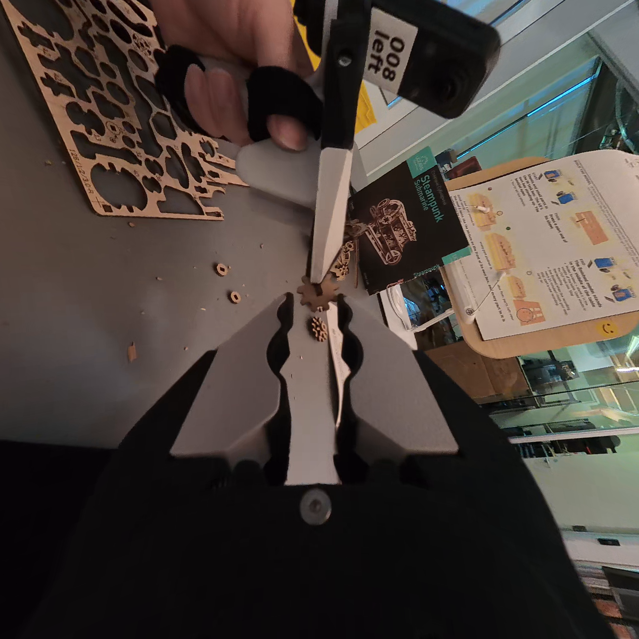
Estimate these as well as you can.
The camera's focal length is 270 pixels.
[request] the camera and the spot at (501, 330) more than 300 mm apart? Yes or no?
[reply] Yes
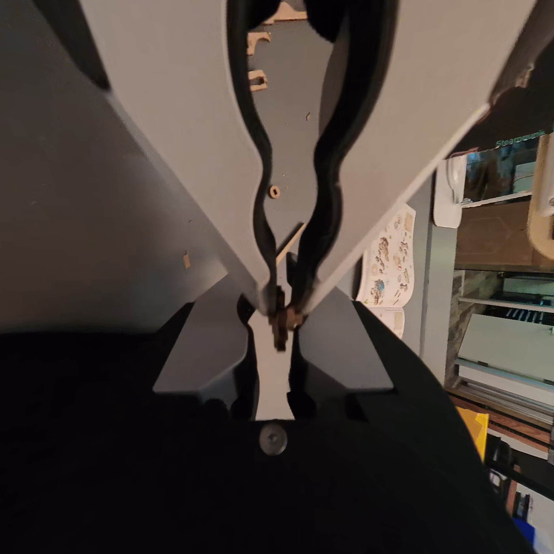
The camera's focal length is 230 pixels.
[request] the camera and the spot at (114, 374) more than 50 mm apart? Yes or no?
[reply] Yes
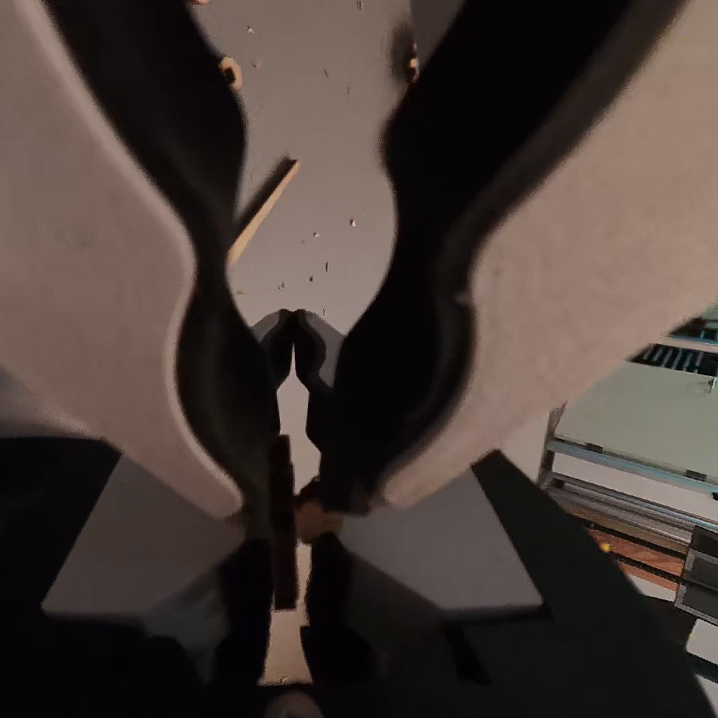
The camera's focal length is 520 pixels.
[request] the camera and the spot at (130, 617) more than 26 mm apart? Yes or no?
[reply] Yes
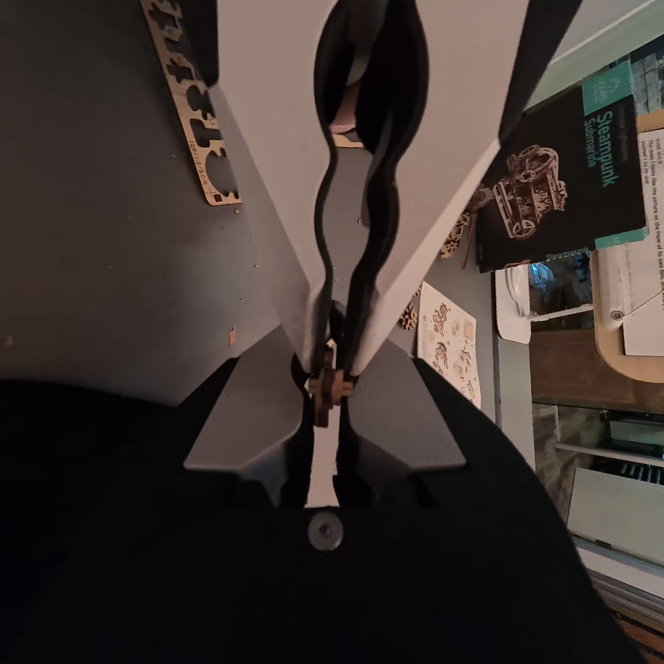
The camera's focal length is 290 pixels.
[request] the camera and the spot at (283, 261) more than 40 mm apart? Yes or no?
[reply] Yes
